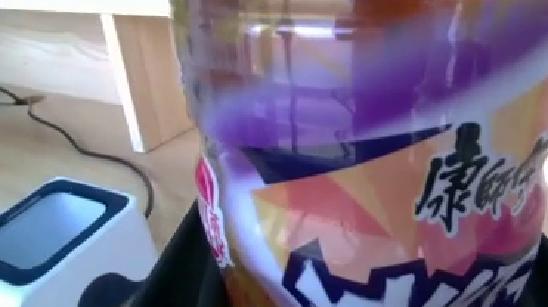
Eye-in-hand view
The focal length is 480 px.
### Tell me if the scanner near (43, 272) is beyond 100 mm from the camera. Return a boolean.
True

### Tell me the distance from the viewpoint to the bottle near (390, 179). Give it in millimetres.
Somewhere near 63 mm.

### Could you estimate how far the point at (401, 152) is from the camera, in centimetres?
Depth: 6.2 cm.

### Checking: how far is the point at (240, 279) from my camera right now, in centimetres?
About 8.1 cm from the camera.

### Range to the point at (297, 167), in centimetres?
It's 6.6 cm away.

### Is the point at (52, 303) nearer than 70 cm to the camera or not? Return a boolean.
True

